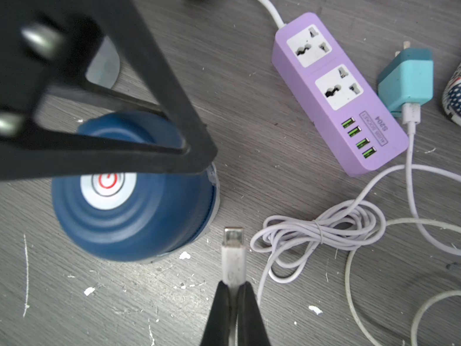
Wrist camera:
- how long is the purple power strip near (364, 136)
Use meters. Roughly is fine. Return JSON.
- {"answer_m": 0.15}
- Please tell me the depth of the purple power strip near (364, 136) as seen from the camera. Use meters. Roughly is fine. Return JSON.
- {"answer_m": 0.17}
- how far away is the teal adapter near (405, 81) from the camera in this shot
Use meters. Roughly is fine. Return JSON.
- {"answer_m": 0.17}
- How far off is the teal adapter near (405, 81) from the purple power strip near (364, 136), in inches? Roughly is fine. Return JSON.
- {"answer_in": 2}
